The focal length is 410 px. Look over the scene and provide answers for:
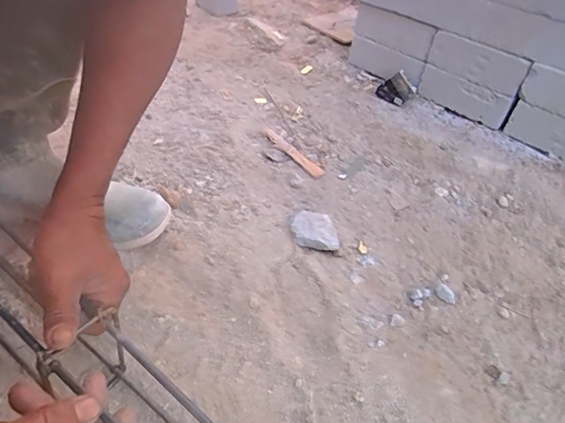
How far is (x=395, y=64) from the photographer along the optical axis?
3.015ft

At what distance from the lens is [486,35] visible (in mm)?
762

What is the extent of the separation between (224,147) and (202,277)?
27.3 cm

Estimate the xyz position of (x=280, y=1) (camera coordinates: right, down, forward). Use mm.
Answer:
(-8, -637, 1267)

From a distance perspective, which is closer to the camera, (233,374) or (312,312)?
(233,374)

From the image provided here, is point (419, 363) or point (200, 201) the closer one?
point (419, 363)

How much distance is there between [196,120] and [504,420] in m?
0.629

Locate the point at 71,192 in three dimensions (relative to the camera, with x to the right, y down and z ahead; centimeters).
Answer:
(-17.5, -1.5, 34.3)

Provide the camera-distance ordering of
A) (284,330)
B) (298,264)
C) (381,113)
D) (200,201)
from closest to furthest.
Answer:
(284,330), (298,264), (200,201), (381,113)

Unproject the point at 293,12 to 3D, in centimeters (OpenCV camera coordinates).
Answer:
(3.2, -58.0, 121.4)

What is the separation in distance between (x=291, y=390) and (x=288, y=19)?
3.441 feet

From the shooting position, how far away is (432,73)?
0.874 meters

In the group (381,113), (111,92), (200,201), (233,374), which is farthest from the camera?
(381,113)

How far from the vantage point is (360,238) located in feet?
1.968

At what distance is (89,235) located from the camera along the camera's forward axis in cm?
34.7

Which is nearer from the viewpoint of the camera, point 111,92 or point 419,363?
point 111,92

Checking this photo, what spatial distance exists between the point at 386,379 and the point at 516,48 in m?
0.630

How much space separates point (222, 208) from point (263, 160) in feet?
0.445

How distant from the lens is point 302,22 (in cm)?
116.4

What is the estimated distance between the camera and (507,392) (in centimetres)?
43.5

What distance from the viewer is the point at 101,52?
1.082 ft

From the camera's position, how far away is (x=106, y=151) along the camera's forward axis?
1.155 feet

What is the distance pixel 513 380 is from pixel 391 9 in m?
0.738
